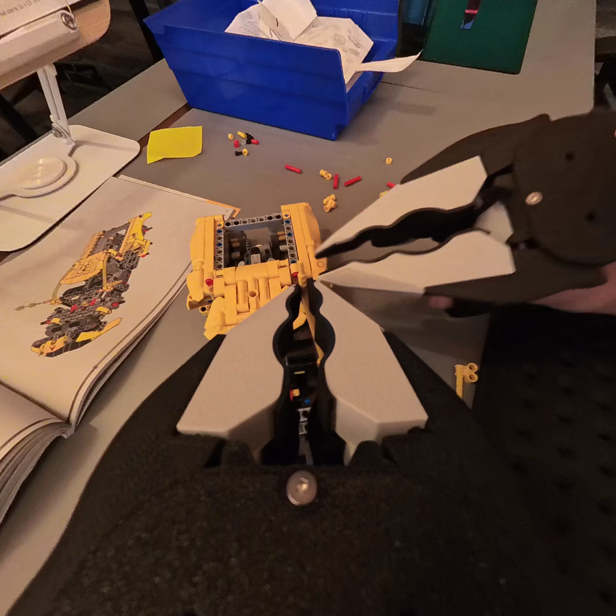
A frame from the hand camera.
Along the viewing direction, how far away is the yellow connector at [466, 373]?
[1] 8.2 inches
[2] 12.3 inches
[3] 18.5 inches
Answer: [1] 8.2 inches
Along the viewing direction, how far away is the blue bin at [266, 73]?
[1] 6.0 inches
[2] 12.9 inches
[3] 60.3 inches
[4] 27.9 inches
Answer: [2] 12.9 inches
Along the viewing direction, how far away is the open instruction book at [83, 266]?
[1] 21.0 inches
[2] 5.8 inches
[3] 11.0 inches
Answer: [3] 11.0 inches
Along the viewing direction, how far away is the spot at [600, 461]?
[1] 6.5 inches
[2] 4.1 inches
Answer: [1] 6.5 inches
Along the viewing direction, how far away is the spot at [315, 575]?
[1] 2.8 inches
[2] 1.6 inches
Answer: [2] 1.6 inches
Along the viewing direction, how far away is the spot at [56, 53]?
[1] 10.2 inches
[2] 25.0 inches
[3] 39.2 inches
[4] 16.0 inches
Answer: [1] 10.2 inches
